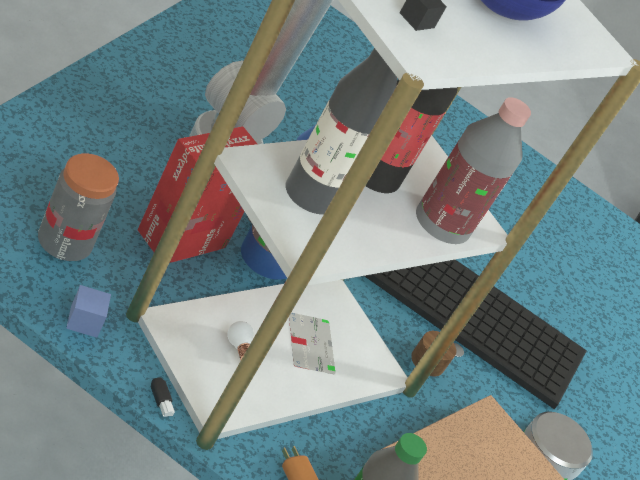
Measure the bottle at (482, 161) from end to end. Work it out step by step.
Real size ≈ 17.4 cm
Endpoints: (435, 236), (521, 101)
Size in pixels = √((521 - 435)² + (236 - 101)²) = 160 px
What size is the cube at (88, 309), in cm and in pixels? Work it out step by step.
Real size ≈ 4.9 cm
Endpoints: (82, 332), (95, 290)
Size in pixels = √((95 - 82)² + (332 - 290)²) = 44 px
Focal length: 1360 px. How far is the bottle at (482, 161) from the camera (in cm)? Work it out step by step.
Depth = focal length · real size / size in pixels = 1360 · 17.4 / 160 = 147.9 cm
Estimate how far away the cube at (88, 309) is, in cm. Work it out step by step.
Depth = focal length · real size / size in pixels = 1360 · 4.9 / 44 = 151.5 cm
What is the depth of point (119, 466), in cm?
241.8
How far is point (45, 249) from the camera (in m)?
1.584
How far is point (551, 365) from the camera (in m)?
1.789
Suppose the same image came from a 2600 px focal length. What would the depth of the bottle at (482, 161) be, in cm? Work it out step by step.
Depth = focal length · real size / size in pixels = 2600 · 17.4 / 160 = 282.7 cm
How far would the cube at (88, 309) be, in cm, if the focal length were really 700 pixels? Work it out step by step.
Depth = focal length · real size / size in pixels = 700 · 4.9 / 44 = 78.0 cm
